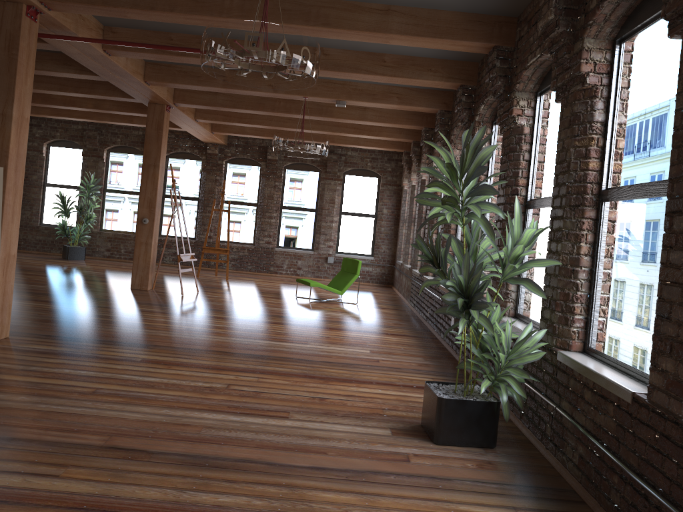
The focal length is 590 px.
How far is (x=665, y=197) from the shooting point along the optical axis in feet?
9.91

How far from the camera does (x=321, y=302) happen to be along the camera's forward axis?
1038cm

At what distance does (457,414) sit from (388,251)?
35.5ft

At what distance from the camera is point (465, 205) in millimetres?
3862

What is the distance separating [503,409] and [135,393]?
258 cm

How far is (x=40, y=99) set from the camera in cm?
1117

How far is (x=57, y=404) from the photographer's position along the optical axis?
3893 millimetres

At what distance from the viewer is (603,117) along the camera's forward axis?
3.77 metres

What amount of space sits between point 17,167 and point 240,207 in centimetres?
927

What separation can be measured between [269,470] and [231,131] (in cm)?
1026

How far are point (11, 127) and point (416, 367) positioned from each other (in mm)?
4447

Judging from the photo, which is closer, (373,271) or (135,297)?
(135,297)

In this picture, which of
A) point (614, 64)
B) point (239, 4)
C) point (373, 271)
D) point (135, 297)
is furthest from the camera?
point (373, 271)

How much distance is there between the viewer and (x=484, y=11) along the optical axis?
528 centimetres

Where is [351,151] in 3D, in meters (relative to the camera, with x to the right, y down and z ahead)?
(0.24, -1.90, 14.55)

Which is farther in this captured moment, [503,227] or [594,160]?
[503,227]

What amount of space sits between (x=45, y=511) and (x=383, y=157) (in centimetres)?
1258

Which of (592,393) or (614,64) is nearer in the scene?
(592,393)

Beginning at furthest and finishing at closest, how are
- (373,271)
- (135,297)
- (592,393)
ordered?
(373,271), (135,297), (592,393)

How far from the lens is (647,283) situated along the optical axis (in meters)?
3.11

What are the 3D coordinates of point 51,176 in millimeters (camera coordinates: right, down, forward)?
(-7236, -1305, 14719)

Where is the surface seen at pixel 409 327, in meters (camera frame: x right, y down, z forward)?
(0.98, 1.42, 8.56)

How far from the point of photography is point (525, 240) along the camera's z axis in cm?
358
